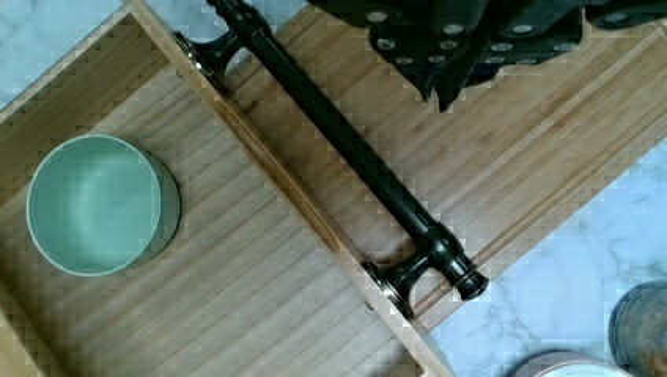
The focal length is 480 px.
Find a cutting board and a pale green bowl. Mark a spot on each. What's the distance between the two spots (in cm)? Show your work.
Cutting board: pixel (534, 134), depth: about 42.4 cm
Pale green bowl: pixel (90, 204), depth: about 43.7 cm
Gap in the image plane: about 39.8 cm
Depth gap = 43.7 - 42.4 = 1.3 cm
Straight-line distance = sqrt(gap in the image plane^2 + depth gap^2) = sqrt(39.8^2 + 1.3^2) = 39.8 cm
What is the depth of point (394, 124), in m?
0.436
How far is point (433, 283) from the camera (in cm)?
42.0
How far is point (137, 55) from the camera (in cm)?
41.9
